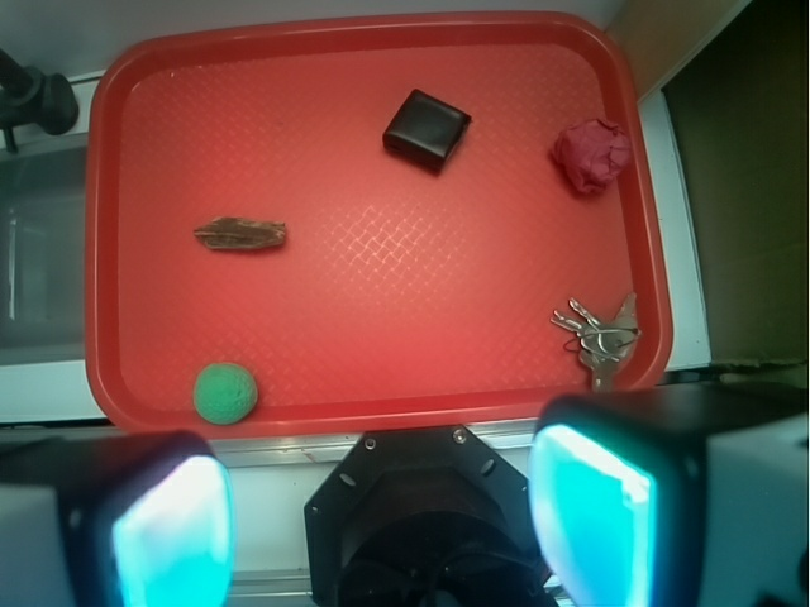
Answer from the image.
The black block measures 48 mm across.
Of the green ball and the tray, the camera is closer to the green ball.
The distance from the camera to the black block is 291 mm.
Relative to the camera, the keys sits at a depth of 291 mm.
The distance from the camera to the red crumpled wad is 284 mm.
